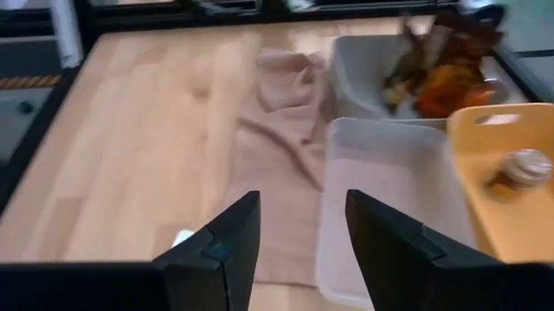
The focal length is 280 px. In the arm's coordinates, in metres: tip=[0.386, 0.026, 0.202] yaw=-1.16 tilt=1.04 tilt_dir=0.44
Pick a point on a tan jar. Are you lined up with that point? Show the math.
Tan jar: pixel (512, 167)
Going straight down, the gripper lands at: (296, 305)
Error right in the image ~ 0.231 m
Error up in the image ~ 0.121 m
Image right, in the arm's axes = (cos(yaw), sin(yaw)) = (cos(-1.16), sin(-1.16)) = (0.399, -0.917)
Image up, in the arm's axes = (-sin(yaw), cos(yaw)) = (0.917, 0.399)
Move = error right * image right + error up * image up = 0.231 * (0.399, -0.917) + 0.121 * (0.917, 0.399) = (0.203, -0.164) m
Target = tip + move = (0.386, 0.026) + (0.203, -0.164) = (0.589, -0.138) m
Distance to move = sqrt(0.203**2 + (-0.164)**2) = 0.261 m
Lined up (within 0.02 m)? 0.261 >= 0.02, so no
